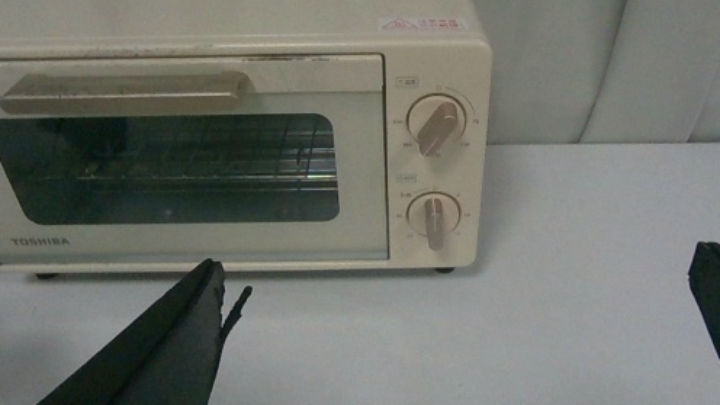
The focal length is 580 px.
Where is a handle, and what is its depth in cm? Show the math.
Position in the image: (102, 96)
Opposite edges: (4, 96), (245, 92)
Size in the image = √((245 - 4)² + (96 - 92)²) = 241 px
Real size ≈ 13.7 cm
Distance = focal length × real size / size in the image = 580 × 13.7 / 241 = 33.0 cm
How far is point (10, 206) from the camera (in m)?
0.397
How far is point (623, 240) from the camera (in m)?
0.492
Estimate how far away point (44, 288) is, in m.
0.443
